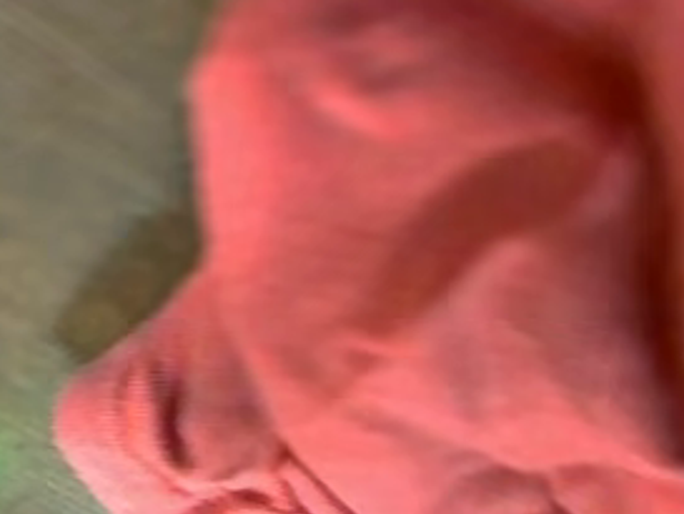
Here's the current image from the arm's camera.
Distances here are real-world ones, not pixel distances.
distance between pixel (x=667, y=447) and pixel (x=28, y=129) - 10.4 centimetres.
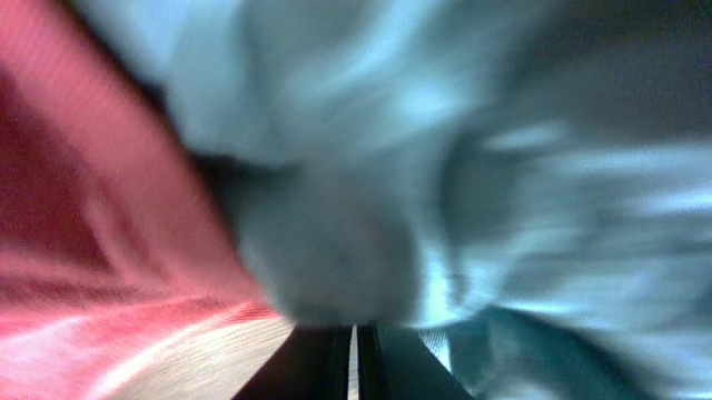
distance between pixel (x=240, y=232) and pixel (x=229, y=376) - 7.0 centimetres.
